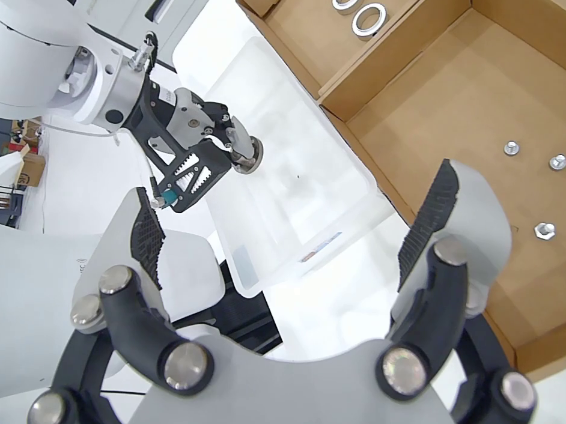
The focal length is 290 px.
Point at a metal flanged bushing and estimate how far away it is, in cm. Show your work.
Position in the image: (381, 11)
Endpoints: (355, 34), (383, 5)
Apparent size = sqrt((383 - 355)**2 + (34 - 5)**2) = 40 px
Physical size ~ 5.3 cm
Depth = focal length * physical size / apparent size = 290 * 5.3 / 40 = 38.4 cm
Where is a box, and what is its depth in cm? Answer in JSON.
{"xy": [554, 42], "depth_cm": 25.1}
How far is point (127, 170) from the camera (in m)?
2.305
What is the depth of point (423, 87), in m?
0.343
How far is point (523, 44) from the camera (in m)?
0.289
